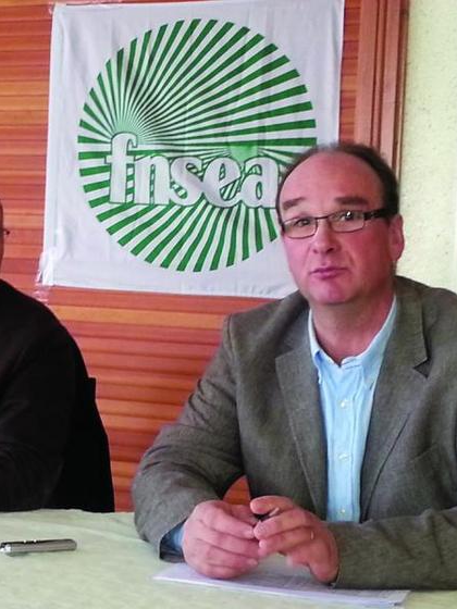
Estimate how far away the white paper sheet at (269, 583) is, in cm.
137.0
